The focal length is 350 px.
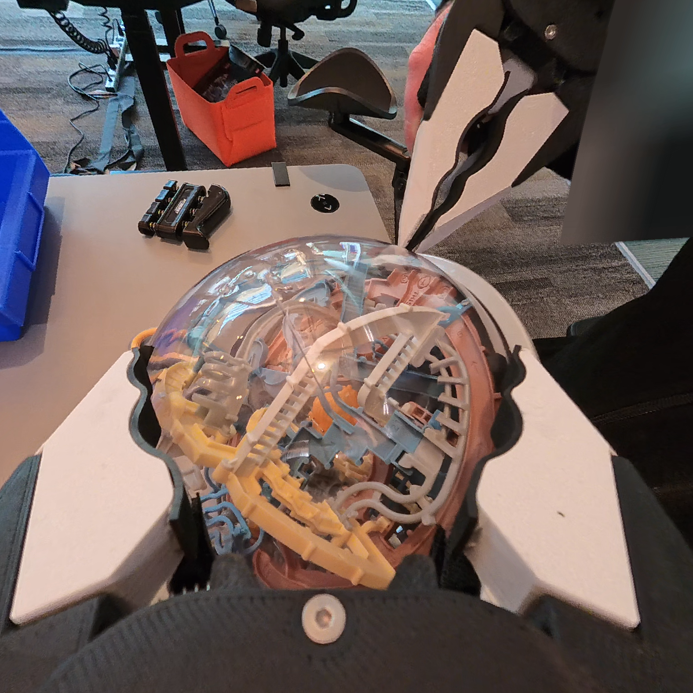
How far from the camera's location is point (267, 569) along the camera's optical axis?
11.1 centimetres

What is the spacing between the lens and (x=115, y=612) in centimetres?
5.3

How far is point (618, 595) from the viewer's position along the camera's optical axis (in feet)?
0.181

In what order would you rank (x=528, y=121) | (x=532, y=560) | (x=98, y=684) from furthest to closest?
(x=528, y=121)
(x=532, y=560)
(x=98, y=684)

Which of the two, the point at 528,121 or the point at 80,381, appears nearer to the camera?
the point at 528,121

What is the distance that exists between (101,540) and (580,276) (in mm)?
1893

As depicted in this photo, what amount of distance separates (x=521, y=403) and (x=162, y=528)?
0.295 ft

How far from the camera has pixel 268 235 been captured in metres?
0.409

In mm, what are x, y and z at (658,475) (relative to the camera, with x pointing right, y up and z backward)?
(189, -80, -223)

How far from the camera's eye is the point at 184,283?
14.03 inches

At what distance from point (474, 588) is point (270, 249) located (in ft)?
0.515

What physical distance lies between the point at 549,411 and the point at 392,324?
0.204ft

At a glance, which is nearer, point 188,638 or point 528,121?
point 188,638

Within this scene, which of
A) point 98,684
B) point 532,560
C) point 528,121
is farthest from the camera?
point 528,121

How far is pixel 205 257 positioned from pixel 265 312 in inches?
10.77

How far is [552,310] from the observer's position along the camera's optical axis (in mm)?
1478

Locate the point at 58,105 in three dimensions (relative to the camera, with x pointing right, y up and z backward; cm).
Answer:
(-142.2, 117.3, -174.9)

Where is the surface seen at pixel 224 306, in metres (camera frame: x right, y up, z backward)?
(-0.052, 0.016, -0.148)

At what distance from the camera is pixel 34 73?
6.096 ft

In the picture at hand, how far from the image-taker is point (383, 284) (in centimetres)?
15.9

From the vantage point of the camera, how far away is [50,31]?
2.085m

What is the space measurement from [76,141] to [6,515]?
2188mm

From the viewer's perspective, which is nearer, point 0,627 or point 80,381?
point 0,627
